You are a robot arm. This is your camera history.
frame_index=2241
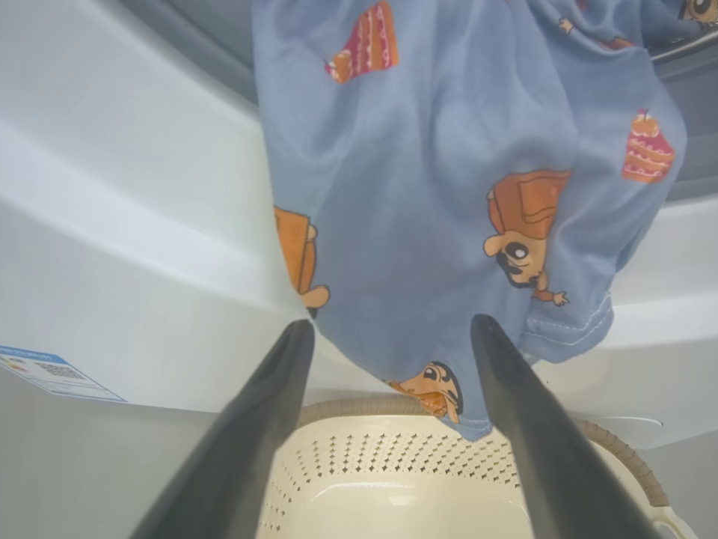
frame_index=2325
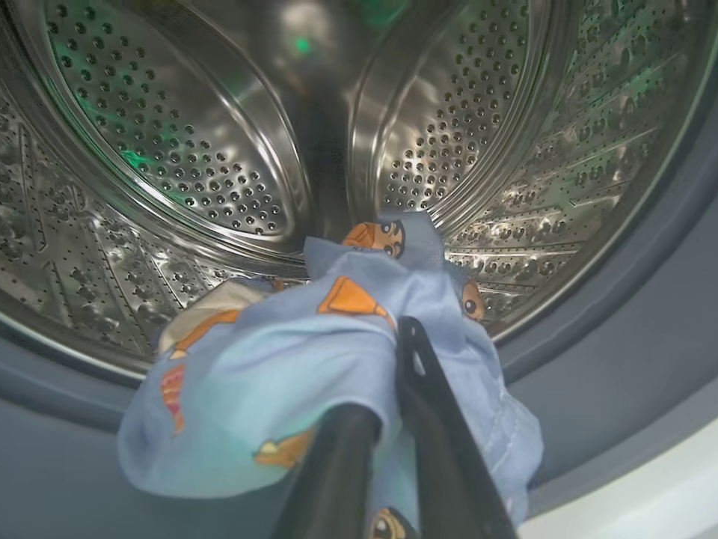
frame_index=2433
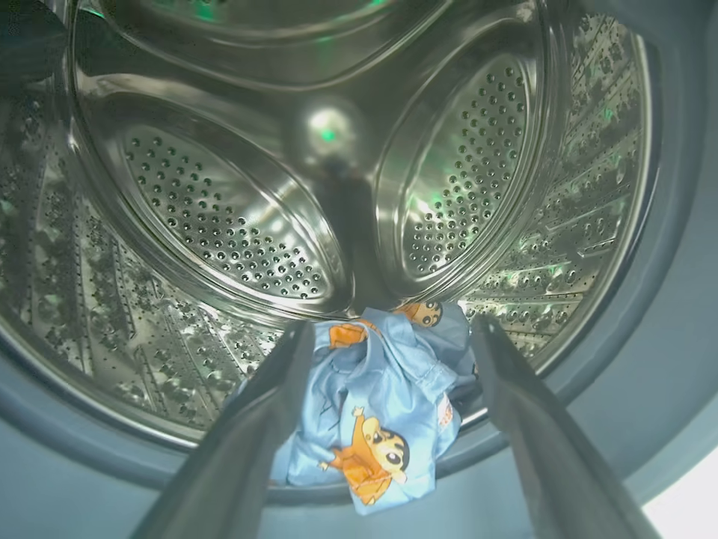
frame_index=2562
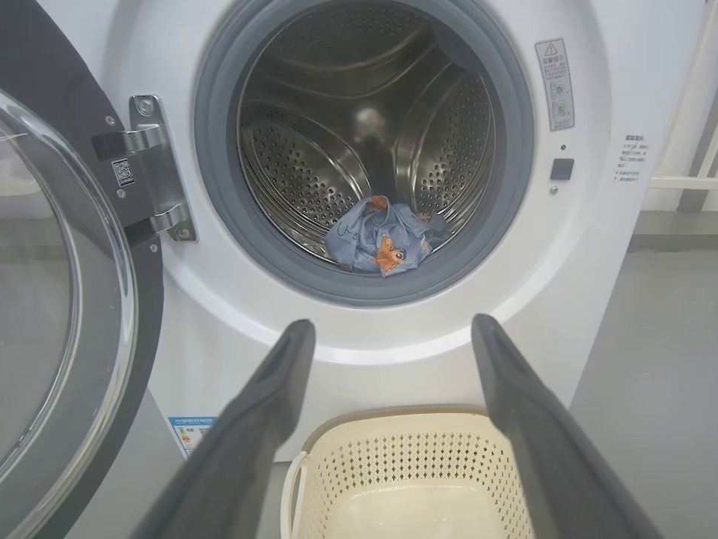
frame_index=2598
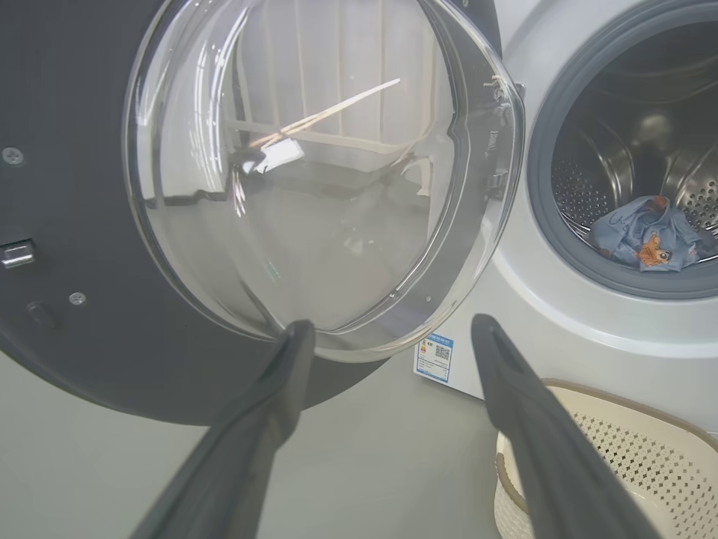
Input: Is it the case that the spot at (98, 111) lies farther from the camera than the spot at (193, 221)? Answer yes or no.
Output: No.
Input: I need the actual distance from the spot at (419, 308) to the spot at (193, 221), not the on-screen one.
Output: 220 millimetres.
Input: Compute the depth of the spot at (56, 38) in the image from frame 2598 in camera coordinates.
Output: 171 millimetres.
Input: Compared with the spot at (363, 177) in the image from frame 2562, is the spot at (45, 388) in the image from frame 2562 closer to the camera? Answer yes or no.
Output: Yes.
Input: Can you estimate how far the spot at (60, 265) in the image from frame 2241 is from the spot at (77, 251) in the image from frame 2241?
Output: 18 millimetres.
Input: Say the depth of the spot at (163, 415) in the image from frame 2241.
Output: 372 millimetres.
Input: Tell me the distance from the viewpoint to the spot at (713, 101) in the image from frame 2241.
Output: 115 millimetres.
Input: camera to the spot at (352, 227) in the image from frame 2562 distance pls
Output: 488 millimetres.
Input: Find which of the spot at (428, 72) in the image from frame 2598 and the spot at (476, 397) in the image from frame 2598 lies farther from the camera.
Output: The spot at (476, 397) in the image from frame 2598.
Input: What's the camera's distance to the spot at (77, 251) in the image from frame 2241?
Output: 161 millimetres.
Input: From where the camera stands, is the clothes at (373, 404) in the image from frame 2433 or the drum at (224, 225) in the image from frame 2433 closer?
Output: The clothes.
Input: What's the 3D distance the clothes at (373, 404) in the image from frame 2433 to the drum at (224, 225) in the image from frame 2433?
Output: 321 millimetres.
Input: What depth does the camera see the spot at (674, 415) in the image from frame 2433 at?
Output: 120 millimetres.
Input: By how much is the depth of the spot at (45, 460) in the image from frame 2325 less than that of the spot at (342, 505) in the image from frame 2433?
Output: 60 millimetres.
